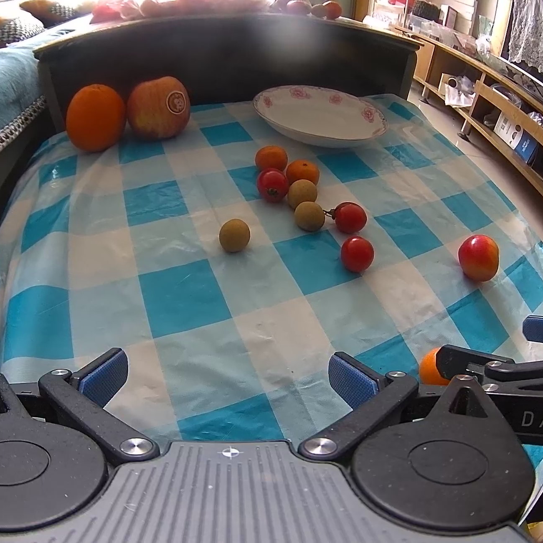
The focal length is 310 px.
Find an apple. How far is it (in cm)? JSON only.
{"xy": [158, 106], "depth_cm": 29.7}
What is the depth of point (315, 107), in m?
0.395
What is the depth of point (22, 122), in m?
0.341
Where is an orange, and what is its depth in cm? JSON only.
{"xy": [97, 112], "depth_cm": 28.6}
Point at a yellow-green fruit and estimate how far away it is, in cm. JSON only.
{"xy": [234, 232], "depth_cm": 23.2}
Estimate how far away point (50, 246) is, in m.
0.219
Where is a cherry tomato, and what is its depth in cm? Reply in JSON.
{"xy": [357, 253], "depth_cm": 22.1}
